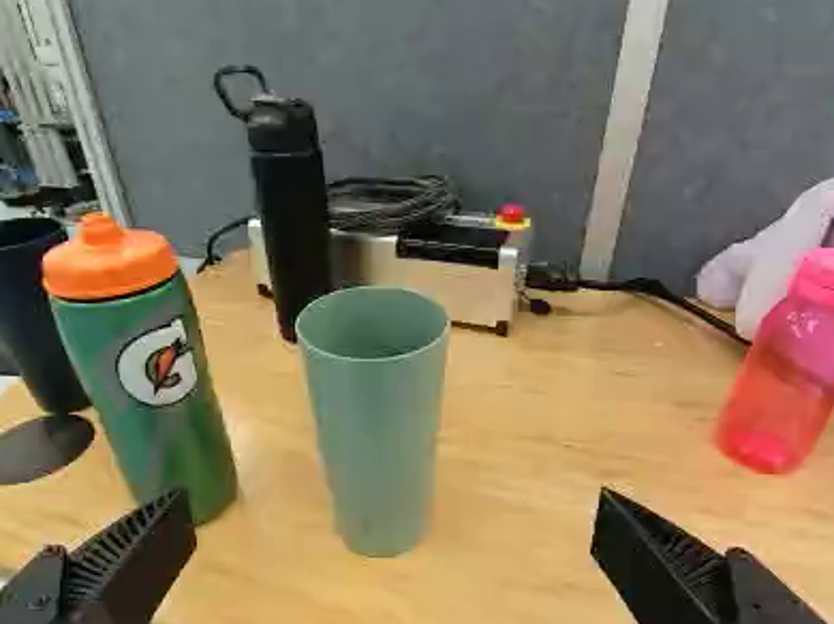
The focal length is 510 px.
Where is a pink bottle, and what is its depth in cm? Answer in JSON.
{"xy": [811, 342], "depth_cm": 34.8}
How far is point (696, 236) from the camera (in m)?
0.666
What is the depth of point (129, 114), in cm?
80.4
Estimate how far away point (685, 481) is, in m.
0.397
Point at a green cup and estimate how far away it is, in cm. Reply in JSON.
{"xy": [373, 342], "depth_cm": 33.3}
